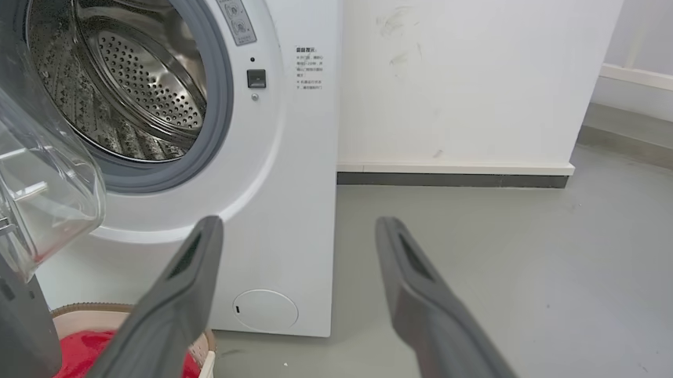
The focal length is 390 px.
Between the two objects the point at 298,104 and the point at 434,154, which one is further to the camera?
the point at 434,154

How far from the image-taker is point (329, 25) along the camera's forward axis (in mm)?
415

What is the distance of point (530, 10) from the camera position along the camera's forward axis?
0.98 m

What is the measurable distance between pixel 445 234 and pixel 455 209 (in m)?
0.12

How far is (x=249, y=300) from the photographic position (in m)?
0.63

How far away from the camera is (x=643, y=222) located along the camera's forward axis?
3.532 ft

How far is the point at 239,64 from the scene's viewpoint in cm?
45.5

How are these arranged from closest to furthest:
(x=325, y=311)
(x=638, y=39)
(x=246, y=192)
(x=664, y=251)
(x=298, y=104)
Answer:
(x=298, y=104) → (x=246, y=192) → (x=325, y=311) → (x=664, y=251) → (x=638, y=39)

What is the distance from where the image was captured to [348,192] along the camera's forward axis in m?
1.16

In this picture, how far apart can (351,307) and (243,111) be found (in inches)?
18.87

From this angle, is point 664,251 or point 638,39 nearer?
point 664,251

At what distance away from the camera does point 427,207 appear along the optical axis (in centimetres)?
111.8

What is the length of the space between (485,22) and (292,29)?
2.434ft

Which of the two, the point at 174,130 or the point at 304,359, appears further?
the point at 174,130

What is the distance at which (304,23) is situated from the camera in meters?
0.41

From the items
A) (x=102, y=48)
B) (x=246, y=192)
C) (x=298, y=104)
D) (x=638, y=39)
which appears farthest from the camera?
(x=638, y=39)

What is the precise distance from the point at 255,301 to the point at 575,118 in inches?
38.91

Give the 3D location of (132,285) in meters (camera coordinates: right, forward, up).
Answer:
(-0.349, 0.618, -0.164)

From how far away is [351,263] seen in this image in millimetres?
905

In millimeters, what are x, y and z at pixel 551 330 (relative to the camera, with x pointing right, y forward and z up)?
(402, 762, -268)

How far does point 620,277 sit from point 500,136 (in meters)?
0.44

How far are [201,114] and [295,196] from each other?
464 millimetres

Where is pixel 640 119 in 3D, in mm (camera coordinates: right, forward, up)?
(1131, 1562, 259)
